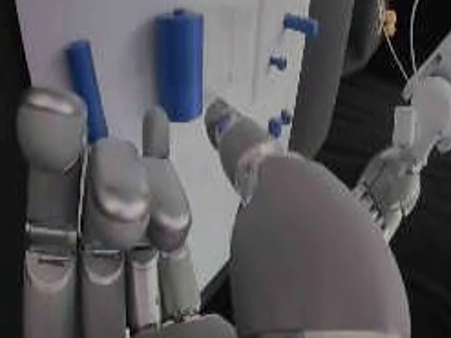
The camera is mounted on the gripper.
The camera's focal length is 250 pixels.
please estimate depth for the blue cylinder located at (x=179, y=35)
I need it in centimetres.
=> 14.2
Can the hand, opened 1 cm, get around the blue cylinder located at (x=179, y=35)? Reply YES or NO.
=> NO
